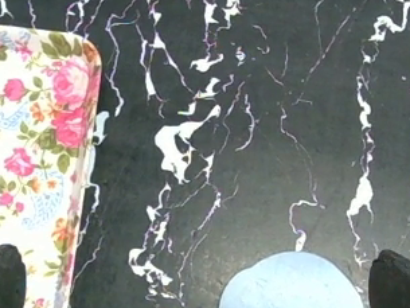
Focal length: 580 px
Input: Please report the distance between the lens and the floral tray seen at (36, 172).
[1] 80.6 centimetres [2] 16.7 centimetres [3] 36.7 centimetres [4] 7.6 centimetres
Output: 3
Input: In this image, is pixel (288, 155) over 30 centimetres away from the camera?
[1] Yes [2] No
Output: 1
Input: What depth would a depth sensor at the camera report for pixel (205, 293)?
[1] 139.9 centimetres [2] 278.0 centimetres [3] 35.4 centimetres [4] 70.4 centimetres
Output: 3
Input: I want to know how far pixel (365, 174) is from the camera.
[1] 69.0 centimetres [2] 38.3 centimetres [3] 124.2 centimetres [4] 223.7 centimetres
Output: 2
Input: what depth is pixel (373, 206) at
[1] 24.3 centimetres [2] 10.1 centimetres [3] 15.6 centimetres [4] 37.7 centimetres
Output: 4
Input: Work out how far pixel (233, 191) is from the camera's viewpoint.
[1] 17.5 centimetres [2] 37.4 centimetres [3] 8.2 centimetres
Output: 2
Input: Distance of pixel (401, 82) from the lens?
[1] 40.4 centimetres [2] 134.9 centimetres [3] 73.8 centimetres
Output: 1
